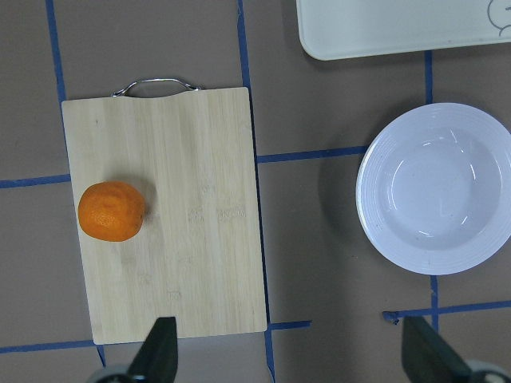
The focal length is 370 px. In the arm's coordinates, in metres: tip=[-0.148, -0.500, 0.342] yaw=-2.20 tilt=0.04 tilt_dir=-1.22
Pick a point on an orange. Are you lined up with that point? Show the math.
Orange: at (112, 211)
Spot straight below the gripper: (262, 215)
Offset right in the image ~ -0.173 m
Offset up in the image ~ 0.020 m
Image right, in the arm's axes = (cos(yaw), sin(yaw)) = (cos(-2.20), sin(-2.20)) = (-0.589, -0.808)
Image up, in the arm's axes = (-sin(yaw), cos(yaw)) = (0.808, -0.589)
Move = offset right * image right + offset up * image up = -0.173 * (-0.589, -0.808) + 0.020 * (0.808, -0.589) = (0.118, 0.128) m
New position = tip + move = (-0.148, -0.500) + (0.118, 0.128) = (-0.030, -0.372) m
Length of the move = sqrt(0.118**2 + 0.128**2) = 0.174 m
Lined up (within 0.02 m)? 0.174 >= 0.02, so no
